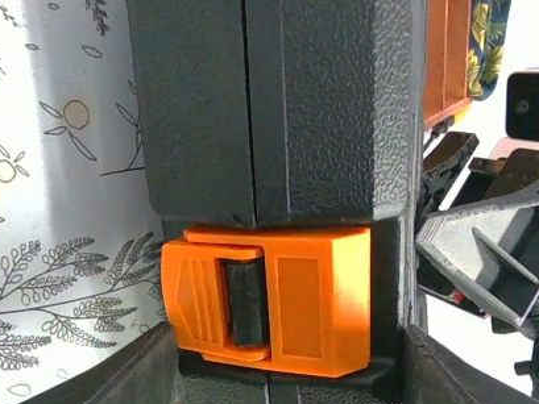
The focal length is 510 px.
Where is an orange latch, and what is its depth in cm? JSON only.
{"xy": [315, 269], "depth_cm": 12.2}
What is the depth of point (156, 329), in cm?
13.9
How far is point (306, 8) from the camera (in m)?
0.112
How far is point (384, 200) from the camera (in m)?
0.123
